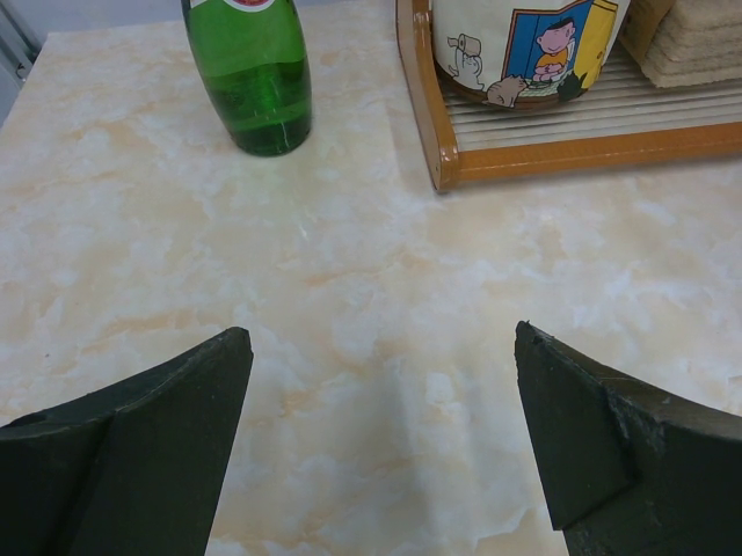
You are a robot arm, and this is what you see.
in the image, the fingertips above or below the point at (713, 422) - Above.
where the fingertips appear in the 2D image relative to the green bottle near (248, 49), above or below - Below.
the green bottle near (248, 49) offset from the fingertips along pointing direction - 17.7 cm.
